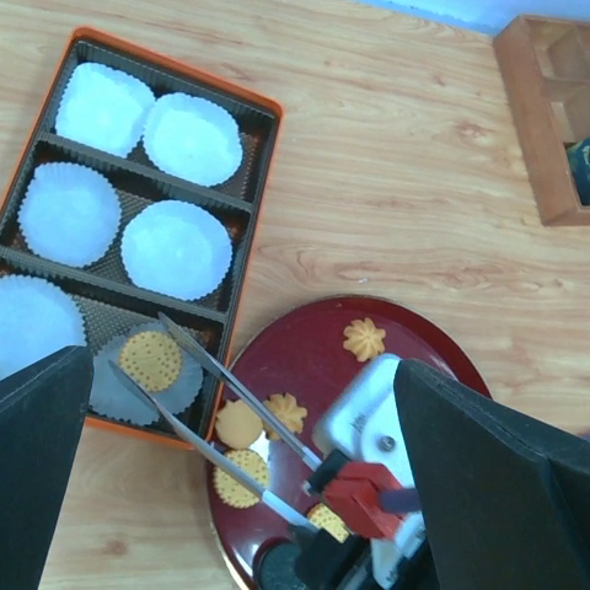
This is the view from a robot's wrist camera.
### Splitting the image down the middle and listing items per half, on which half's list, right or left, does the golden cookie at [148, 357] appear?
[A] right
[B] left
B

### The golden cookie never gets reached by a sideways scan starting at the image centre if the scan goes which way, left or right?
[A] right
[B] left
A

